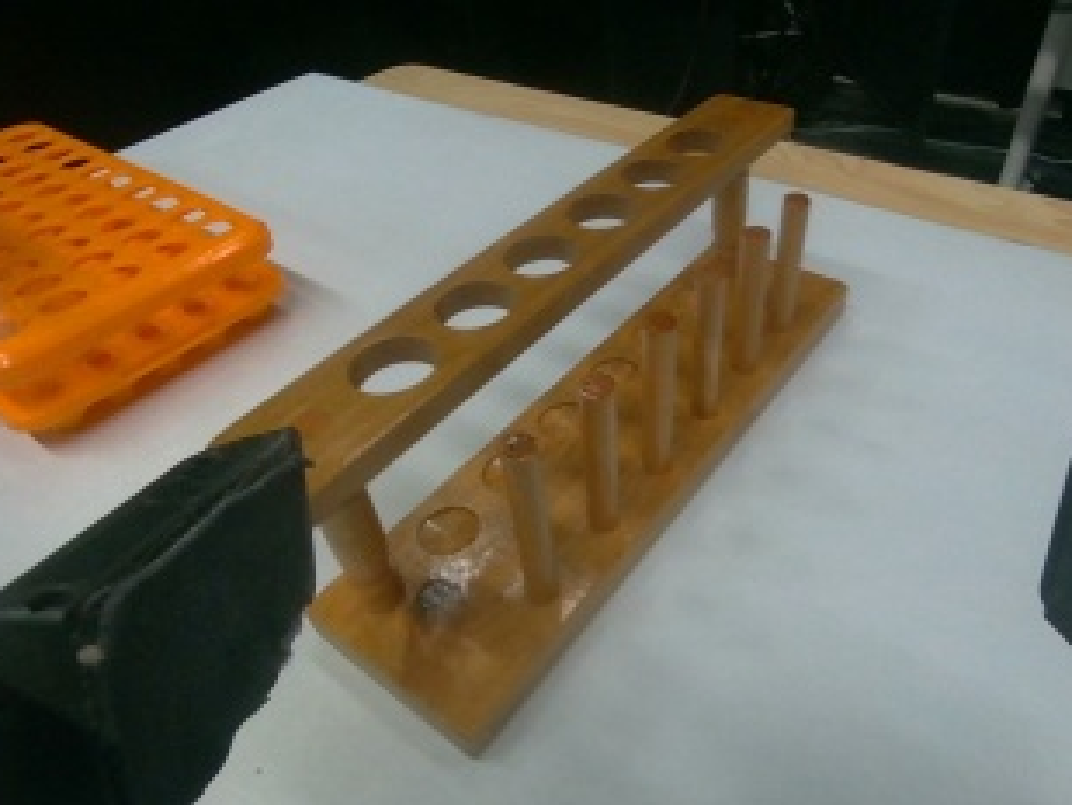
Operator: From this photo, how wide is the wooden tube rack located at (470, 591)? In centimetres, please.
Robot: ~10.0 centimetres.
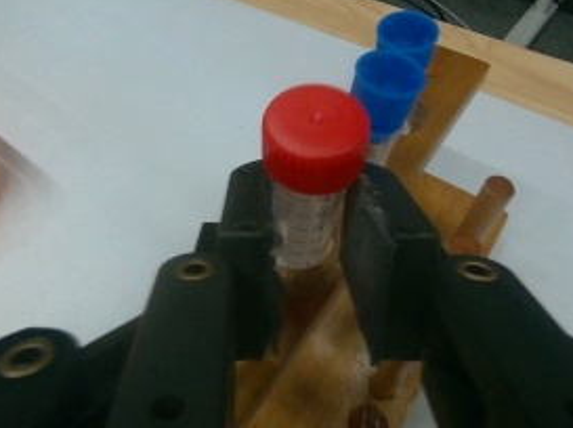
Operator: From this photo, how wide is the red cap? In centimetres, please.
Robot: ~1.7 centimetres.
